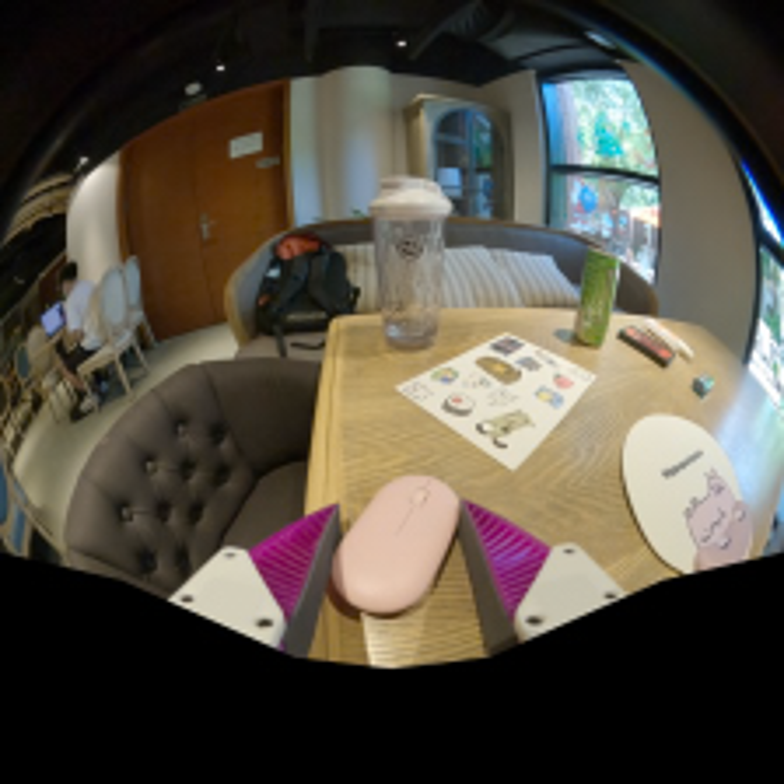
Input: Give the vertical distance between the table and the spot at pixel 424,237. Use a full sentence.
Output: Measured up from the table, the spot at pixel 424,237 is at 146mm.
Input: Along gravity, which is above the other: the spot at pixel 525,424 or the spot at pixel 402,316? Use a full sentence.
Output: Of the spot at pixel 525,424 and the spot at pixel 402,316, the spot at pixel 402,316 is higher.
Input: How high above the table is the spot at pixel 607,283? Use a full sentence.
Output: The spot at pixel 607,283 is 103mm above the table.
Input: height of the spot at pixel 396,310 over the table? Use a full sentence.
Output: Relative to the table, the height of the spot at pixel 396,310 is 57mm.
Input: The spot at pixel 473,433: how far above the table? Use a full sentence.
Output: Measured up from the table, the spot at pixel 473,433 is at 0mm.
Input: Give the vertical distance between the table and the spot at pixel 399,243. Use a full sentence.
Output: The spot at pixel 399,243 is 140mm above the table.
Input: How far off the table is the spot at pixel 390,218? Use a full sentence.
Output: Measured up from the table, the spot at pixel 390,218 is at 168mm.
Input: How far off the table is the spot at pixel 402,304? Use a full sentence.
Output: The spot at pixel 402,304 is 65mm above the table.
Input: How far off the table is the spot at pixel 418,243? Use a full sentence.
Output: The spot at pixel 418,243 is 139mm above the table.
